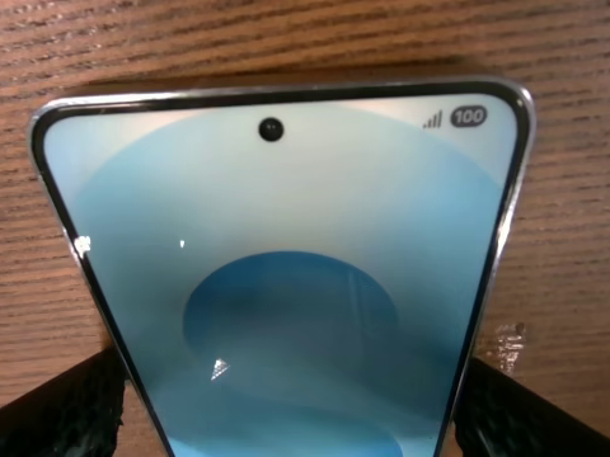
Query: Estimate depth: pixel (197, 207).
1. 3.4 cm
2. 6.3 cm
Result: 2
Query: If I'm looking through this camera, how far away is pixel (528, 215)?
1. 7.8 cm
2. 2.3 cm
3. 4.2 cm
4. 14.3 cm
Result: 1
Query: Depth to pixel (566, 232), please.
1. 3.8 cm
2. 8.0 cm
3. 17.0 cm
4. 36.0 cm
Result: 2
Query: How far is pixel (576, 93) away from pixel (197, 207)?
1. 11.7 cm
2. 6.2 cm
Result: 2
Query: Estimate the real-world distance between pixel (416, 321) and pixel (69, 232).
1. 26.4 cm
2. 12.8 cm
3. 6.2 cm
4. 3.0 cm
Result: 3
